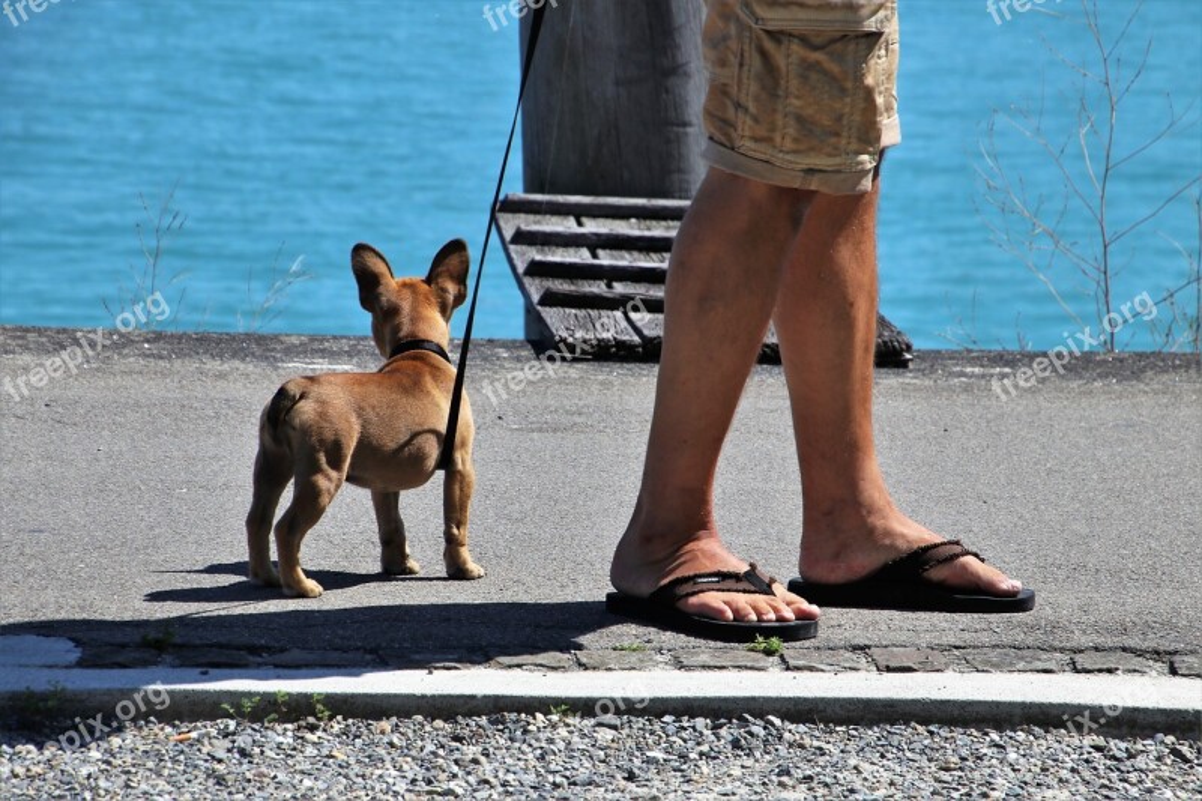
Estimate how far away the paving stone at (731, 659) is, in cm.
593.7
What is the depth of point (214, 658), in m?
5.770
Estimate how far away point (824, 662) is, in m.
5.957
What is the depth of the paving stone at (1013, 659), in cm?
602.7
